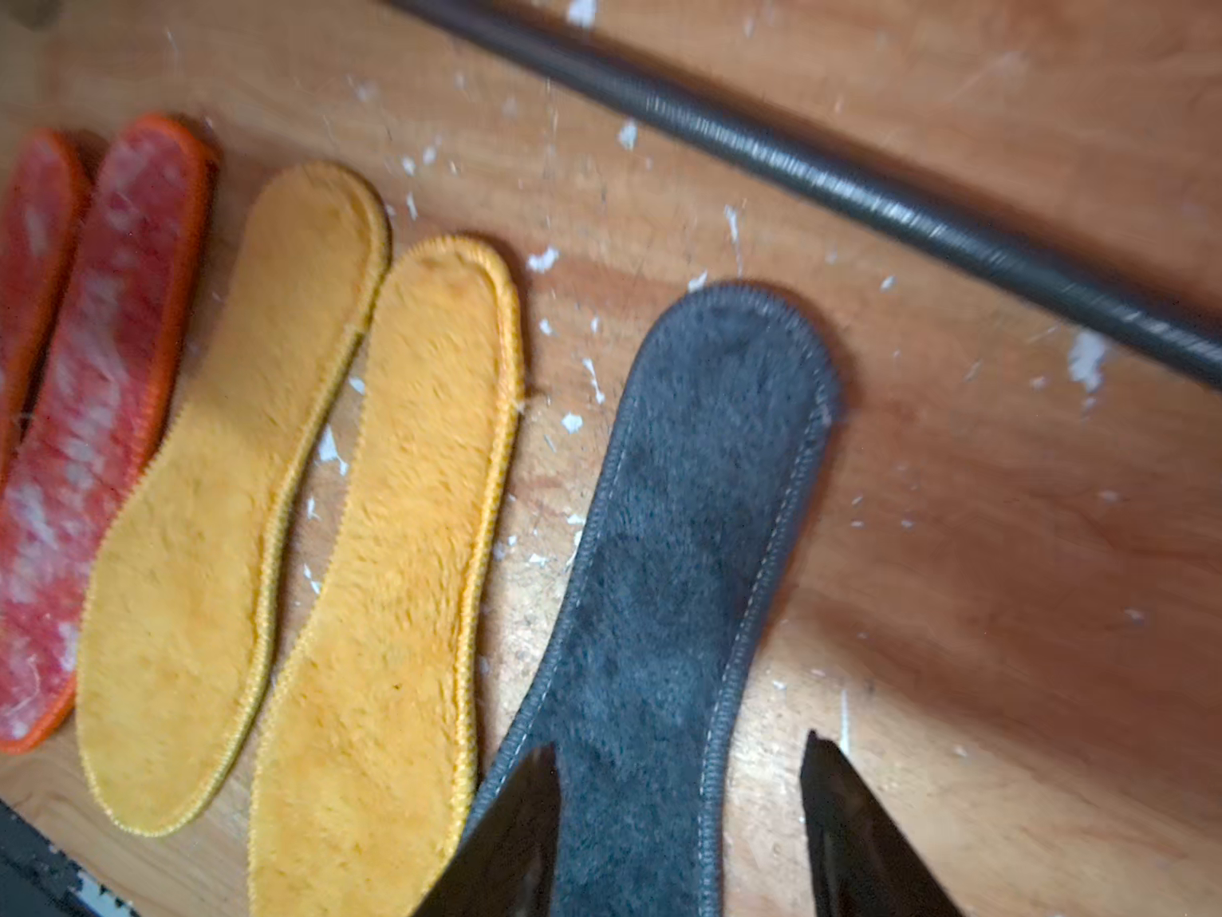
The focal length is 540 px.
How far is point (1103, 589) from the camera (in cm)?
13.5
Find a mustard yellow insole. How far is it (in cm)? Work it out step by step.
Pixel: (179, 623)
Edge pixels: (122, 826), (312, 165)
Span in the image = √((312 − 122)² + (826 − 165)²) = 688 px
Real span ≈ 23.9 cm
Distance from the camera = focal length × real span ÷ span in the image = 540 × 23.9 ÷ 688 = 18.8 cm
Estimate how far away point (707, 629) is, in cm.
15.4
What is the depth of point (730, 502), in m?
0.15
